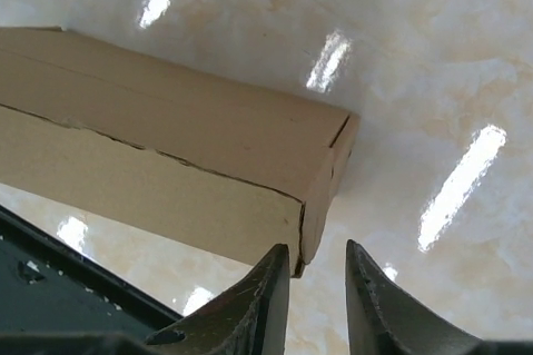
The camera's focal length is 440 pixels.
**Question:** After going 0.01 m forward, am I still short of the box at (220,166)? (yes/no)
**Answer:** yes

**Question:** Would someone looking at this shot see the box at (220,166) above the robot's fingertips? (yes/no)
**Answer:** yes

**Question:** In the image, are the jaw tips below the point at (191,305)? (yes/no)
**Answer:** no

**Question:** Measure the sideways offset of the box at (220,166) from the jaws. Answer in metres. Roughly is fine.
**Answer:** left by 0.03 m

